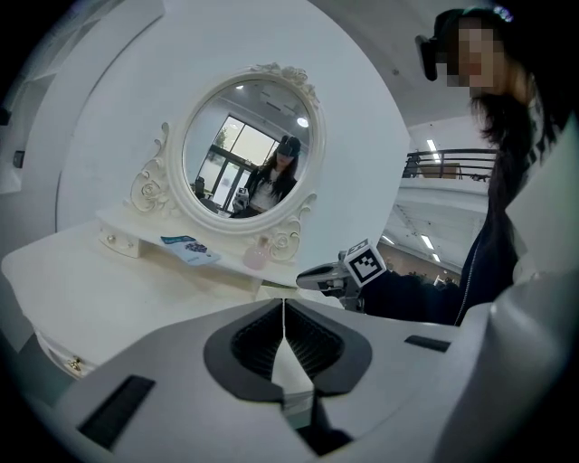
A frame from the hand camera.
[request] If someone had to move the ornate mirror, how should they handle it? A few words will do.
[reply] Hold the frame, avoid the glass
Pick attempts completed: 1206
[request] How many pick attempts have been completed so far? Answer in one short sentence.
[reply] 1206 pick attempts have been completed.
[request] What's farther from the viewpoint: the spot at x=298, y=316 or the spot at x=204, y=161?
[reply] the spot at x=204, y=161
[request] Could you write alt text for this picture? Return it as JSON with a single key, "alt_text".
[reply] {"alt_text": "Wide-angle view over a gripper of a white dressing table with an ornate mirror, and a person in a cap standing to the right."}
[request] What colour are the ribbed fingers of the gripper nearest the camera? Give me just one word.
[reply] Black
[request] Range to the pink bottle at x=257, y=255?
[reply] 0.425 meters
[request] The spot at x=307, y=217 is less than 0.9 meters from camera, true?
[reply] yes
